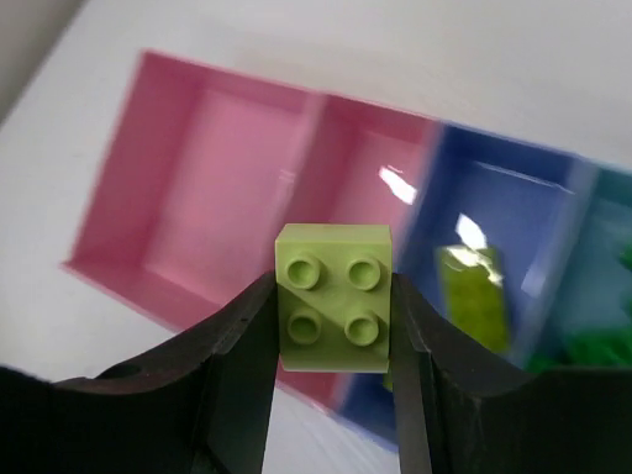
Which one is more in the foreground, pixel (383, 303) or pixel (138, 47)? Pixel (383, 303).
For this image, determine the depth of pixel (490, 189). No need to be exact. 30 centimetres.
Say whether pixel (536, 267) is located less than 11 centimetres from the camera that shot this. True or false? False.
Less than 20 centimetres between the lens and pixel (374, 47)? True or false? False.
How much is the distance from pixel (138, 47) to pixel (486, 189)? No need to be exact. 35 centimetres.
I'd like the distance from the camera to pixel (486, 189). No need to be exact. 30 centimetres.
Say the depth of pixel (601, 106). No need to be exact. 28 centimetres.
